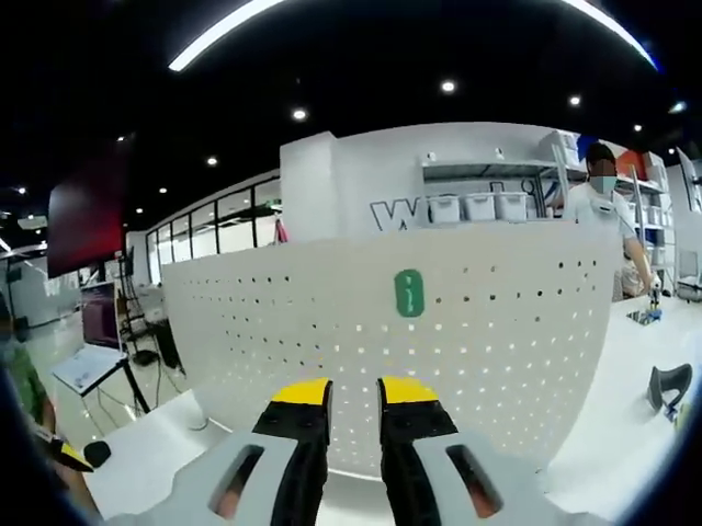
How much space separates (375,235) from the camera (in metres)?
0.210

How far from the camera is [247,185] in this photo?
3.714 meters

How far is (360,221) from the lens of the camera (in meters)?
2.695

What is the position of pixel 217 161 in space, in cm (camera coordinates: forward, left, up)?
(271.9, 202.7, 162.6)

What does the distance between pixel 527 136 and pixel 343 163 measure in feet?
8.053

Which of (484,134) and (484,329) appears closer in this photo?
(484,329)

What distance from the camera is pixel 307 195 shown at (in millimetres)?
2585

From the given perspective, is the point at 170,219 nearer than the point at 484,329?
No

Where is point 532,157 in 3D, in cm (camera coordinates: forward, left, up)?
(196.2, -218.8, 140.5)

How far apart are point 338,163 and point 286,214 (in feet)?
2.916

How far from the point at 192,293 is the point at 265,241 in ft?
11.811

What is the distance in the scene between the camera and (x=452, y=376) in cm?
20.4

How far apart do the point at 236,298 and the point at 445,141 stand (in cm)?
284.2

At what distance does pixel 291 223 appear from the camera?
267.7 cm

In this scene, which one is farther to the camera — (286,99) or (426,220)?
(286,99)

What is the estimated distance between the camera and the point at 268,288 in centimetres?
25.8

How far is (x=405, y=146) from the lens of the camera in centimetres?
244.3
